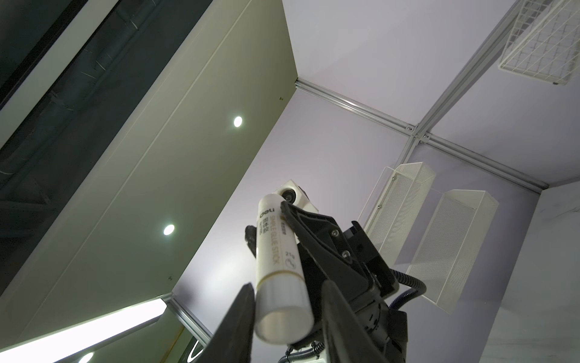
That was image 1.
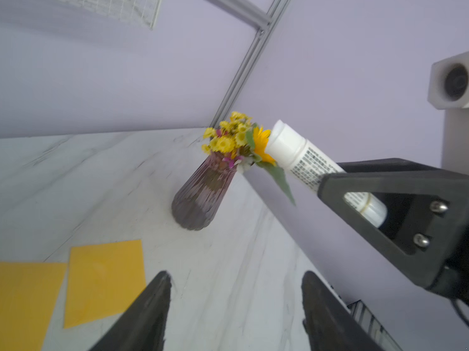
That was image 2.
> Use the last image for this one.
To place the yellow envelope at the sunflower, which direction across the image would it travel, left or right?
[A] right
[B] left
[A] right
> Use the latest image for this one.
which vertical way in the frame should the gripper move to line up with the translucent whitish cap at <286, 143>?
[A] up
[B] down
[A] up
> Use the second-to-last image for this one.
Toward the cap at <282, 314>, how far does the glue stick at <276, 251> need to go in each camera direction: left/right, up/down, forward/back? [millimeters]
4 millimetres to the right, then 16 millimetres down, then 24 millimetres back
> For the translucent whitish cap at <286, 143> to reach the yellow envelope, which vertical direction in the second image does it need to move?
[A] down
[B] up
[A] down
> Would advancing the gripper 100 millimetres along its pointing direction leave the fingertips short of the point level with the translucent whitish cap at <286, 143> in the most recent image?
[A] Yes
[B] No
[B] No
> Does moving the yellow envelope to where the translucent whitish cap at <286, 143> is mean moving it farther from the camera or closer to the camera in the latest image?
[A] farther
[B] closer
[B] closer
